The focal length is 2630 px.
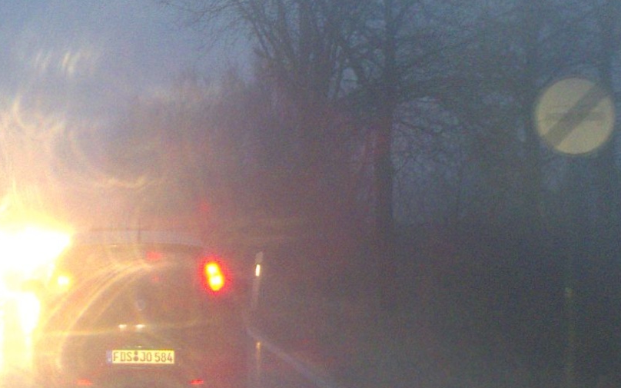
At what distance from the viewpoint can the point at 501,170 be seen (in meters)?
19.3

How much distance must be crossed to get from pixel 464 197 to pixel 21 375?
3478mm

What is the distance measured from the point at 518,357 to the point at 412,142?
68.3 inches

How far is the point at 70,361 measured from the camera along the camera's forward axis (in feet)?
63.5

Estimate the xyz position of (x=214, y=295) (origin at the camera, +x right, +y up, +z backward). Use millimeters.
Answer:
(-696, -737, -19246)

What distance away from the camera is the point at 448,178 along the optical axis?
761 inches

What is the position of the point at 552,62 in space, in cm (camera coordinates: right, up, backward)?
(175, 94, -1926)

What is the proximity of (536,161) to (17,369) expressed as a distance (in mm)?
4054

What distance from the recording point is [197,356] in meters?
19.2

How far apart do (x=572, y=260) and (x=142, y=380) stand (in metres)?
3.23

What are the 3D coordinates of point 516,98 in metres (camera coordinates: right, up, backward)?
(1.49, 0.68, -19.14)

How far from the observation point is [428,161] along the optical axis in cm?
1925

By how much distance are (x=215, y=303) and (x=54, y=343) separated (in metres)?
1.21

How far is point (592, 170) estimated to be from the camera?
19.2 m

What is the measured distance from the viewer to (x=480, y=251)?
64.2 ft

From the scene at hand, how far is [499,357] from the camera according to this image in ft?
63.2

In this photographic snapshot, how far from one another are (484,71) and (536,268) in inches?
57.9

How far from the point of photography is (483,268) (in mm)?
19254
